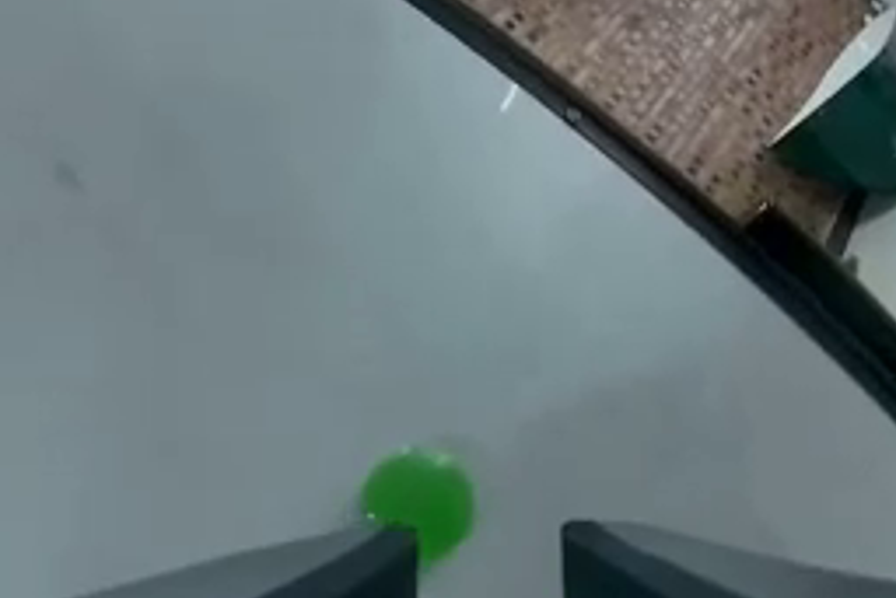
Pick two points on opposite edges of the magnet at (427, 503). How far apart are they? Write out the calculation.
Physical size: about 3.6 cm
Edge pixels: (380, 462), (465, 536)
Size in the image = sqrt((465 - 380)^2 + (536 - 462)^2) = 113 px
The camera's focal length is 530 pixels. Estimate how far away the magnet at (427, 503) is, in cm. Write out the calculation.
Depth = focal length * physical size / size in the image = 530 * 3.6 / 113 = 16.9 cm
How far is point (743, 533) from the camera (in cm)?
18.7
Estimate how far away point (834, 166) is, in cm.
240.7
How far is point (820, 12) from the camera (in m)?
2.785
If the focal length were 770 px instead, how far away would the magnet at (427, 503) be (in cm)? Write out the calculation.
Depth = focal length * physical size / size in the image = 770 * 3.6 / 113 = 24.5 cm
